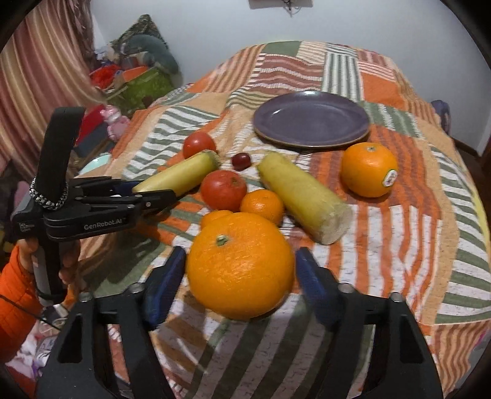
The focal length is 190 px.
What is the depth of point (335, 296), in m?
0.064
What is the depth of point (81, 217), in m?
0.100
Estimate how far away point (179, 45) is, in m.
1.079
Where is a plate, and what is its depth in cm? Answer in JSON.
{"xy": [306, 119], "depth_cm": 26.6}
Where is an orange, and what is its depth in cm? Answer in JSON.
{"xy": [241, 261], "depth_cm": 9.0}
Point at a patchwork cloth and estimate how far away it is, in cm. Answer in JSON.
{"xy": [392, 243], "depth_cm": 11.7}
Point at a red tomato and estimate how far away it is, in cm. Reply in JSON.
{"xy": [224, 189], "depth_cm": 16.8}
